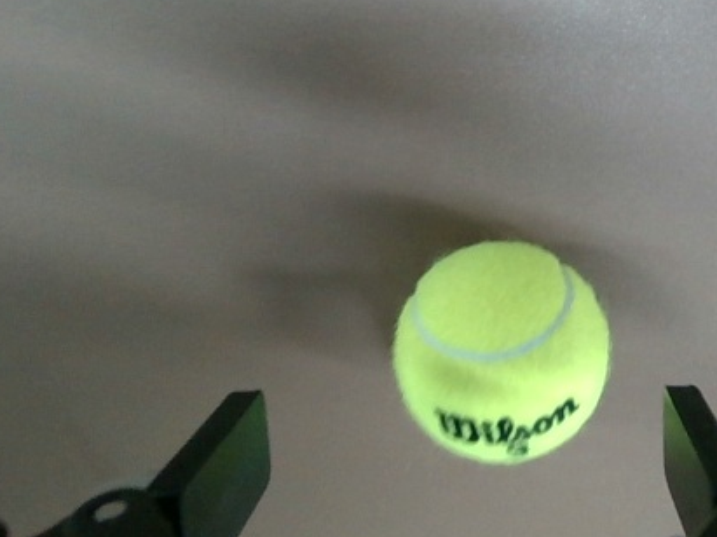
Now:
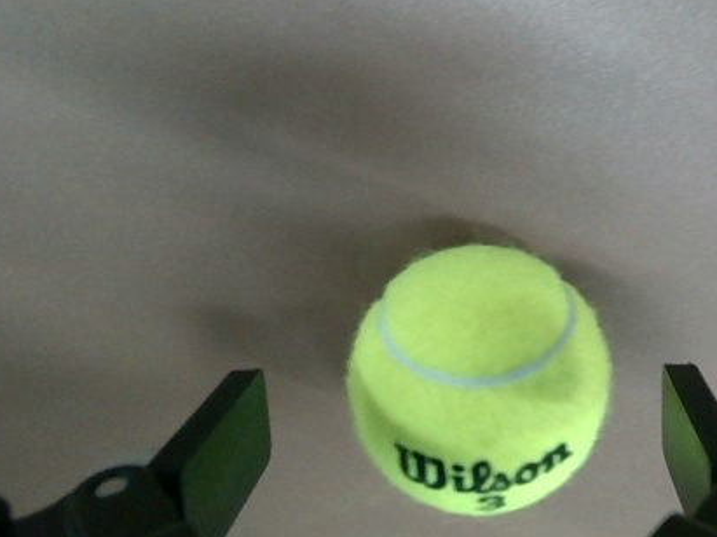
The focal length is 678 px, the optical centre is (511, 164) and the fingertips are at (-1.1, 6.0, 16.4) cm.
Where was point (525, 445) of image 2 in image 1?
[539, 403]
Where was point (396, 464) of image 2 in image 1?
[438, 426]
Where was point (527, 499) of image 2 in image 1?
[546, 446]
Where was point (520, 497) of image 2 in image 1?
[540, 445]
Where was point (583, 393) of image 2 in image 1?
[584, 357]
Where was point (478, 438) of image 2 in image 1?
[500, 401]
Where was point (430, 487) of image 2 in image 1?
[466, 442]
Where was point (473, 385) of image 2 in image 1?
[491, 360]
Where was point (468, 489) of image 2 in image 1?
[497, 440]
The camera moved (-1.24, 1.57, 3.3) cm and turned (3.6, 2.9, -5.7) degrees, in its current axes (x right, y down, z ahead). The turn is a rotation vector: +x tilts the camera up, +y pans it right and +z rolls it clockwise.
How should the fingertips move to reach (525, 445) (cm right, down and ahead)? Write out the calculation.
Match in image 1: (539, 403)
Lens distortion: small
Without the rotation = (539, 403) rotated by (-3.6, -2.9, 5.7) degrees = (478, 452)
Disparity in x = 478 - 525 = -47 px
Pixels from centre = 478 - 511 = -33 px
Depth = (focal length * move right - pixels from centre * move ahead) / disparity = (678 * (-1.24) - (-33) * 3.3) / (-47) = (-840.72 - (-108.9)) / (-47) = -731.82 / (-47) = 15.6 cm
Right of the camera = (x - centre x) * depth / focal length = (525 - 511) * 15.6 / 678 = 0.3 cm
Down from the camera = (y - centre y) * depth / focal length = (445 - 164) * 15.6 / 678 = 6.5 cm
From the fingertips = (right, down, depth) - fingertips = (0.3, 6.5, 15.6) - (-1.1, 6.0, 16.4) = (1.4, 0.5, -0.8) cm
Between the fingers? yes
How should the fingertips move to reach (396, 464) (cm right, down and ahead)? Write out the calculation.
Match in image 1: (438, 426)
Lens distortion: small
Without the rotation = (438, 426) rotated by (-3.6, -2.9, 5.7) degrees = (372, 468)
Disparity in x = 372 - 396 = -24 px
Pixels from centre = 372 - 511 = -139 px
Depth = (focal length * move right - pixels from centre * move ahead) / disparity = (678 * (-1.24) - (-139) * 3.3) / (-24) = (-840.72 - (-458.7)) / (-24) = -382.02 / (-24) = 15.9 cm
Right of the camera = (x - centre x) * depth / focal length = (396 - 511) * 15.9 / 678 = -2.7 cm
Down from the camera = (y - centre y) * depth / focal length = (464 - 164) * 15.9 / 678 = 7.0 cm
From the fingertips = (right, down, depth) - fingertips = (-2.7, 7.0, 15.9) - (-1.1, 6.0, 16.4) = (-1.6, 1.0, -0.5) cm
Between the fingers? maybe
